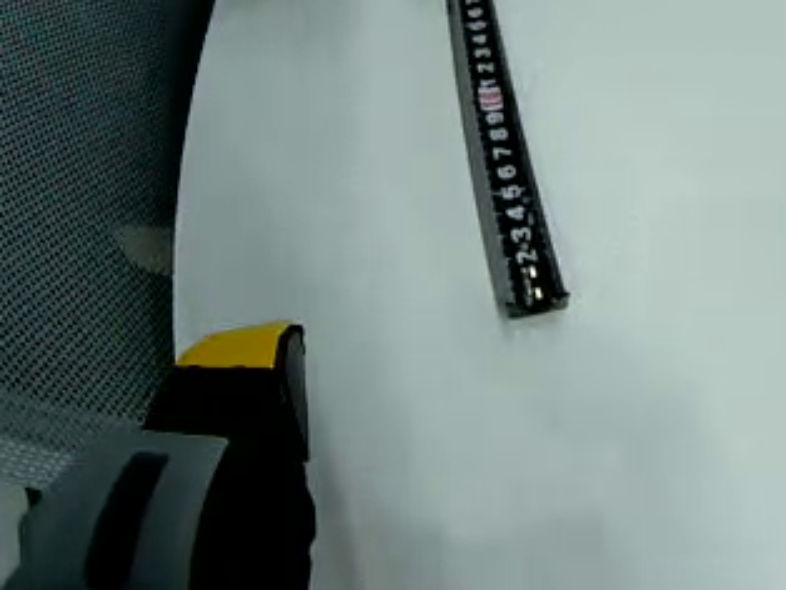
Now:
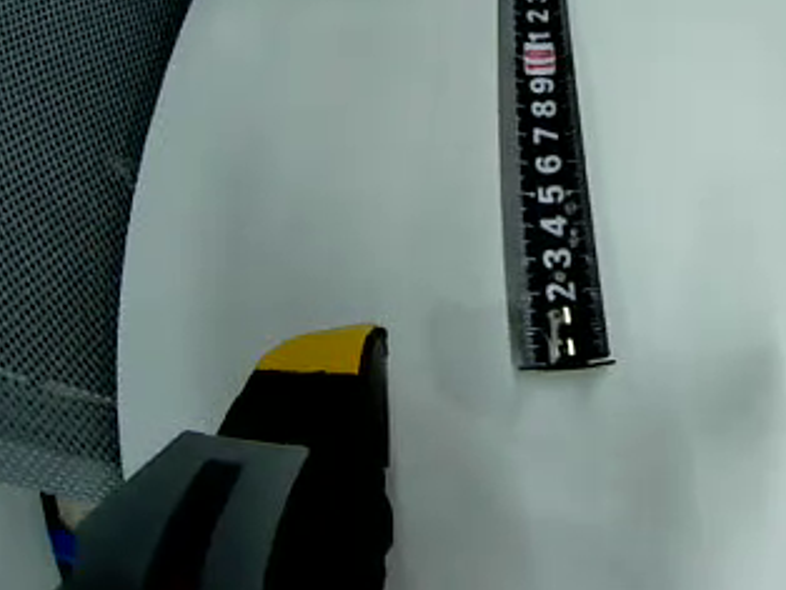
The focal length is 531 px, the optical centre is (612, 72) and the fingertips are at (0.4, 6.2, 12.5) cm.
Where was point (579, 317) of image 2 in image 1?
[542, 272]
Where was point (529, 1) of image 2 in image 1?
[477, 57]
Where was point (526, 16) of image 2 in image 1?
[477, 68]
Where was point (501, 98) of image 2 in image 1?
[465, 132]
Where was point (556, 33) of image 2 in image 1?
[501, 79]
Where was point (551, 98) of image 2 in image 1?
[503, 126]
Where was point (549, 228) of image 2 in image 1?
[513, 215]
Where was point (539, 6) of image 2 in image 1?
[485, 60]
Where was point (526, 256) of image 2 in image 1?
[502, 237]
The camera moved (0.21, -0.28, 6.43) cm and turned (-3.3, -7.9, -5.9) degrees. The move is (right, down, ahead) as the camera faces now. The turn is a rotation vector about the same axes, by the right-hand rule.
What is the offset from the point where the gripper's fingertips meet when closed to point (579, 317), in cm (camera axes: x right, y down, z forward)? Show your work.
Same point in image 1: (542, 272)
Lens distortion: large, but it mostly cancels out here
With the camera's turn undone = (542, 272) rotated by (3.3, 7.9, 5.9) degrees = (598, 232)
Disparity in y = 232 - 317 = -85 px
Pixels from centre = 232 - 72 = 160 px
Depth = (focal length * move down - pixels from centre * move ahead) / disparity = (531 * (-0.28) - 160 * 6.43) / (-85) = (-148.68 - 1028.8) / (-85) = -1177.48 / (-85) = 13.9 cm
Right of the camera ≈ -0.9 cm
Down from the camera ≈ 6.9 cm
From the fingertips = (right, down, depth) - fingertips = (-0.9, 6.9, 13.9) - (0.4, 6.2, 12.5) = (-1.3, 0.7, 1.4) cm
If I closed now, would that point be between the fingertips? maybe
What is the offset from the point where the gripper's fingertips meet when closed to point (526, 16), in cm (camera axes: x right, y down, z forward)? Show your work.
Same point in image 1: (477, 68)
Lens distortion: too large to triangulate
Depth by eye ≈ 18.5 cm
Right of the camera = (x - centre x) * depth / focal length = (526 - 612) * 18.5 / 531 = -3.0 cm
Down from the camera = (y - centre y) * depth / focal length = (16 - 72) * 18.5 / 531 = -2.0 cm
From the fingertips = (right, down, depth) - fingertips = (-3.0, -2.0, 18.5) - (0.4, 6.2, 12.5) = (-3.4, -8.2, 6.0) cm
If I closed now, would that point be between the fingertips? no
